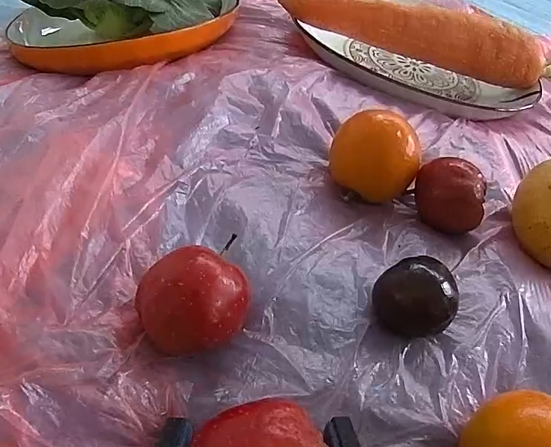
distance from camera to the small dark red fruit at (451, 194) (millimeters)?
Maybe 182 millimeters.
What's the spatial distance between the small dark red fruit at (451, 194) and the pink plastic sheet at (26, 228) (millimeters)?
approx 163 millimeters
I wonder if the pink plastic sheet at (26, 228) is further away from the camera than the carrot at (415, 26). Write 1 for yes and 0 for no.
0
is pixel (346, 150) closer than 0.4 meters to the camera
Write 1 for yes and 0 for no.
1
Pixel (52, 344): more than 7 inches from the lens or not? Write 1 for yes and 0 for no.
0
